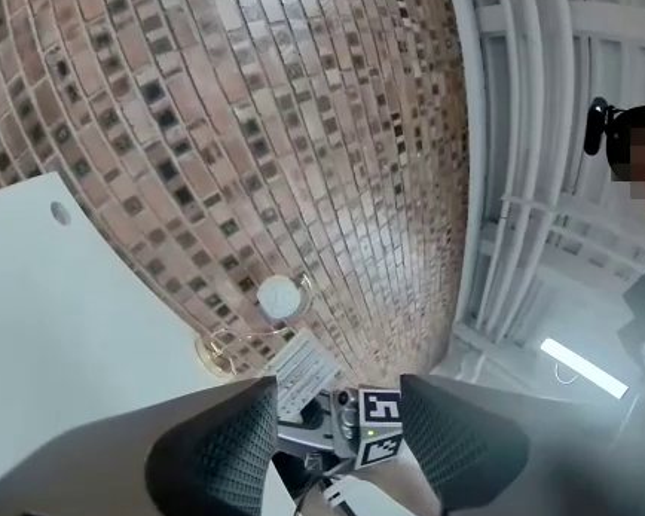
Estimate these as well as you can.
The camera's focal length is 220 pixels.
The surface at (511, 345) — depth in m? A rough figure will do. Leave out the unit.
1.9

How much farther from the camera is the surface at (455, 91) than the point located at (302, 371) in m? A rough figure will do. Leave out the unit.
0.6

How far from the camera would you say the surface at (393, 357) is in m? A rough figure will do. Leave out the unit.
1.7

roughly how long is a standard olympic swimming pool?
50 metres

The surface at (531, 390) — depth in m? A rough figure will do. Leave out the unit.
1.6

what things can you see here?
there's a brick wall, a white tabletop, gripper fingers, black and white square markers, a round white object, ceiling pipes and a light.

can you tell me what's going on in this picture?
it's a tilted wide-angle view from a gripper with two dark textured fingers, with a brick wall, a white surface and a ceiling with white pipes around it.

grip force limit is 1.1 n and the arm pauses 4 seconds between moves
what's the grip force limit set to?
1.1 n

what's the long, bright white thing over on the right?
a ceiling light

